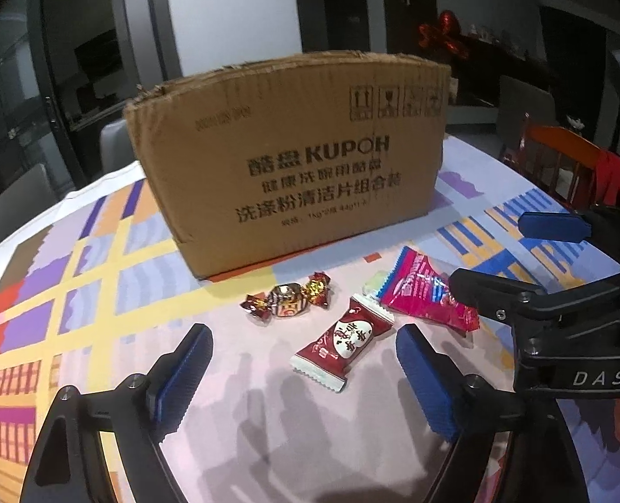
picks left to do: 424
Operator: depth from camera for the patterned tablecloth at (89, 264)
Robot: 248 millimeters, roughly.
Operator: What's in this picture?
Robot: A cardboard box and a few wrapped candies sit on a colorful patterned tablecloth, with black and blue gripper fingers around the edges.
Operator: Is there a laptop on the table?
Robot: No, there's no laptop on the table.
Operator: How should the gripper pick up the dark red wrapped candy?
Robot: Gently, across its narrow middle.
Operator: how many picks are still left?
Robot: There are 424 picks left.
